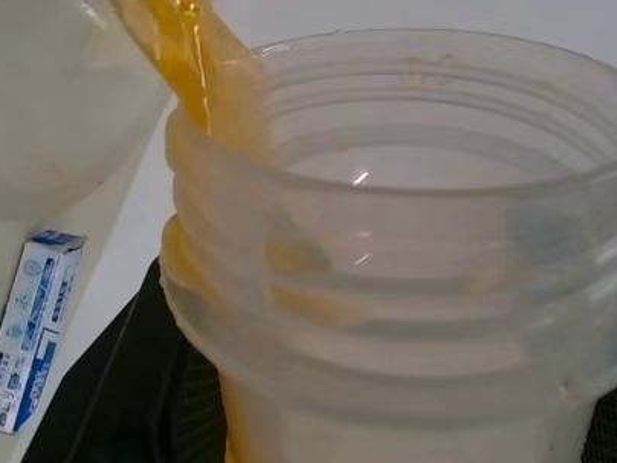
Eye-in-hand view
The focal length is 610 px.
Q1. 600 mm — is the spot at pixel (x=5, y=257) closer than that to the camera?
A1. Yes.

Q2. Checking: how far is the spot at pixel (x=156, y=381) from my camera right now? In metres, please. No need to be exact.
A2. I'd estimate 0.07 m.

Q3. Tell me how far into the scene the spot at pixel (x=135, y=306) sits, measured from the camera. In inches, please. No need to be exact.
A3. The camera is 3 in from the spot at pixel (x=135, y=306).

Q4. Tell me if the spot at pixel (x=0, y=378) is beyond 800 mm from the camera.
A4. No.

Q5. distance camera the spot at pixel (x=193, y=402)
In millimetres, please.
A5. It's 67 mm away.

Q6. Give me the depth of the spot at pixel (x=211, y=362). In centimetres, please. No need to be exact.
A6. That's 7 cm.

